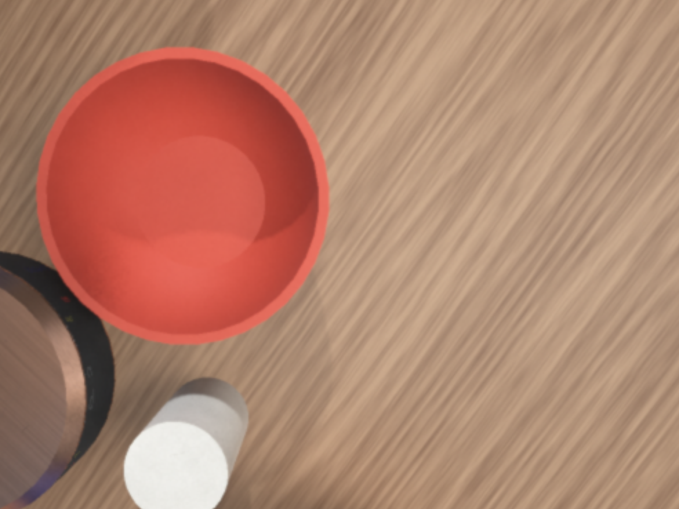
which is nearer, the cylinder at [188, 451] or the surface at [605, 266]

cylinder at [188, 451]

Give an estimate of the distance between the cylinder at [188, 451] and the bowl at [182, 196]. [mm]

85

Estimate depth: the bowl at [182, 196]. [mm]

201

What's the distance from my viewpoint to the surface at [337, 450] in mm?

211

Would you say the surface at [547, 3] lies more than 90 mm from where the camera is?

Yes.

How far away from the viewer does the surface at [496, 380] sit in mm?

211

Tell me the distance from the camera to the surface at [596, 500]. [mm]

215

